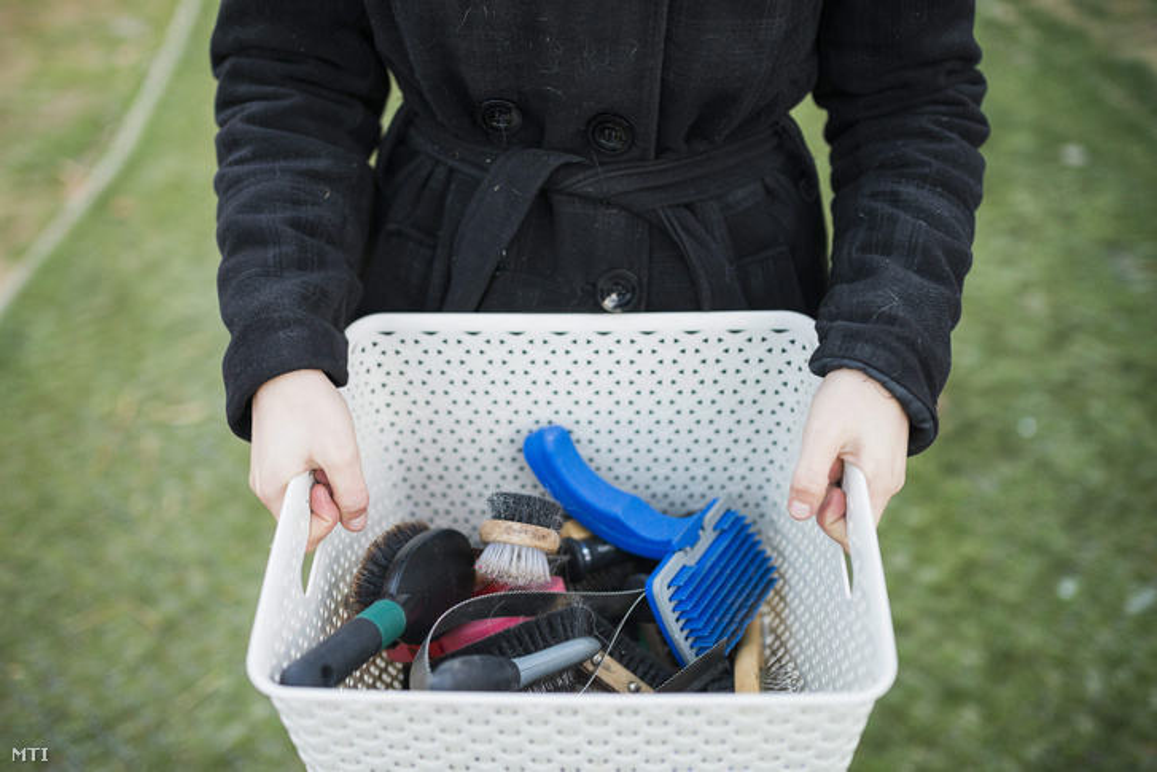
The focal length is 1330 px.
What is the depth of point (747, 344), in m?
0.700
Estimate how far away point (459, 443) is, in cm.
74.0
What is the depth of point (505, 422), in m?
0.730
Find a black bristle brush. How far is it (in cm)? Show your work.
Pixel: (393, 602)
Opposite edges: (287, 685), (463, 534)
Size in the image = sqrt((463 - 287)^2 + (685 - 534)^2) = 232 px
Actual size: about 11.0 cm
Distance = focal length * actual size / size in the image = 1330 * 11.0 / 232 = 63.1 cm
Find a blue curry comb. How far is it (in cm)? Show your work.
Pixel: (685, 548)
Opposite edges: (525, 440), (751, 618)
Size in the image = sqrt((751 - 525)^2 + (618 - 440)^2) = 288 px
Actual size: about 15.0 cm
Distance = focal length * actual size / size in the image = 1330 * 15.0 / 288 = 69.3 cm
